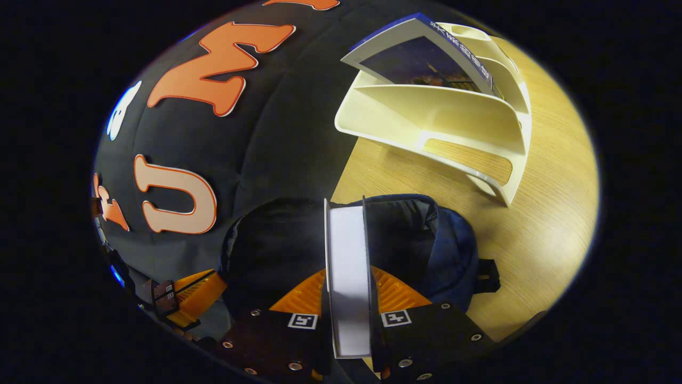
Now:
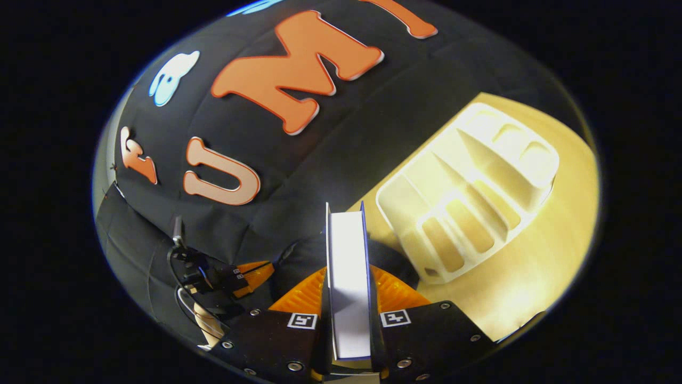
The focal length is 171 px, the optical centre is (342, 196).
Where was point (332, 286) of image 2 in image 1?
on the gripper
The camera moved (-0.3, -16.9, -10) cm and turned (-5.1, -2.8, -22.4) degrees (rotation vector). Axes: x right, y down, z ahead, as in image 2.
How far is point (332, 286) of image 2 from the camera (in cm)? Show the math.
Match in image 1: it moves with the camera, so can't triangulate
Depth by eye ≈ 10.8 cm
